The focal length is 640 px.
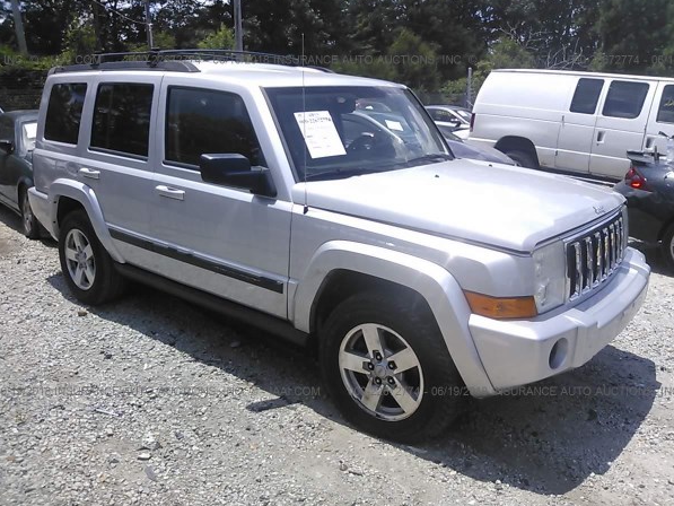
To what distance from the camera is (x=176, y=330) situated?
4.90 m

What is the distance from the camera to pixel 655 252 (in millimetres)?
7398

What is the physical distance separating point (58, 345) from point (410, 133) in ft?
9.63

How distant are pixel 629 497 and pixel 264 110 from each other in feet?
9.20

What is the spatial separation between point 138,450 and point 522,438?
2068 millimetres

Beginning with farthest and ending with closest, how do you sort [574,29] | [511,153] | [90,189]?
[574,29]
[511,153]
[90,189]

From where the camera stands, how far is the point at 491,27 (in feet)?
178

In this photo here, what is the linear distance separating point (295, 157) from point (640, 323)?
3.20 m

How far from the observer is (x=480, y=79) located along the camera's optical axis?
33.3 metres

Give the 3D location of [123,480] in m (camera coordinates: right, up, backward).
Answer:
(-1.04, -1.11, -3.13)

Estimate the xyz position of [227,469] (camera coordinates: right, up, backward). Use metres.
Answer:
(-0.55, -1.09, -3.23)

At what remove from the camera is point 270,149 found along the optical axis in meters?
3.70

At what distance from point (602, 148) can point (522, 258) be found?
26.4 feet

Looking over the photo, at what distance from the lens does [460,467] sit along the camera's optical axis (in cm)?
325

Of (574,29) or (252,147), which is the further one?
(574,29)

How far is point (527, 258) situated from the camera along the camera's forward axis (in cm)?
292

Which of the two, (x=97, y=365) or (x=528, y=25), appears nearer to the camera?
(x=97, y=365)

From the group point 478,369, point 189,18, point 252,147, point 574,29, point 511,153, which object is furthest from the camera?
point 574,29

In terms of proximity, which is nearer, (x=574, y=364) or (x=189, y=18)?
(x=574, y=364)

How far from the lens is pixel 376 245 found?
10.7ft

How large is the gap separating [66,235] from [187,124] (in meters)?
1.86

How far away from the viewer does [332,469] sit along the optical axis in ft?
10.6

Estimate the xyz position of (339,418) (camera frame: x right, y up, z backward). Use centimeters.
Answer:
(1, -95, -369)
